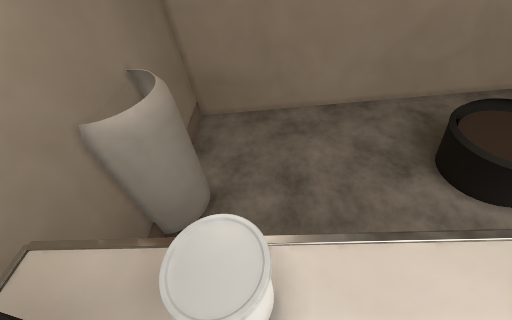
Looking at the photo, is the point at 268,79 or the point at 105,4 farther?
the point at 268,79

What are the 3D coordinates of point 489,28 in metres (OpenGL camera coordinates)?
(1.296, 0.730, -1.366)

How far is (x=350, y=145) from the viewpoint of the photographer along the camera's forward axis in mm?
1453

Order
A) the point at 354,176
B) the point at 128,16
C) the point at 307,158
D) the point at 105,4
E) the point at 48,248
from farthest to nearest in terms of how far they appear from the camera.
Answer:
the point at 307,158, the point at 354,176, the point at 128,16, the point at 105,4, the point at 48,248

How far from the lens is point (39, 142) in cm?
62.3

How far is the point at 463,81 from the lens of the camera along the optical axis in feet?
5.237

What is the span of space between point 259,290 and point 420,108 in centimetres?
182.4

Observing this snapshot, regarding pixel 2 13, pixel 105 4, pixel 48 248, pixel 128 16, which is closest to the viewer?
pixel 48 248

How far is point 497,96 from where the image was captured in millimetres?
1584

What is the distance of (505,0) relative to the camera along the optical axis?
1269 millimetres

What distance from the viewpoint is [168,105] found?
89.0 centimetres

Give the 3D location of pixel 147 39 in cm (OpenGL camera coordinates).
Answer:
(-51.5, 57.2, -116.8)

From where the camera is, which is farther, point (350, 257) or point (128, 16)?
point (128, 16)

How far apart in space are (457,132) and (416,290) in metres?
1.111

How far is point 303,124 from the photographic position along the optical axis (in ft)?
5.385

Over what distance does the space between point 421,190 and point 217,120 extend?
1.315 m

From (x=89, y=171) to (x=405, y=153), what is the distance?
4.825 feet

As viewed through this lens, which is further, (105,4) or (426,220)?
(426,220)

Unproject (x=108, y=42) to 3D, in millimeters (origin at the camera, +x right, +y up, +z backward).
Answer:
(-538, 429, -899)

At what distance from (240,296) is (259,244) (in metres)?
0.043

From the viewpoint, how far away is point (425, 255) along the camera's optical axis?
28.3cm

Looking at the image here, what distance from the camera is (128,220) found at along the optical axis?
0.948 metres

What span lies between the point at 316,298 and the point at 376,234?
109 mm
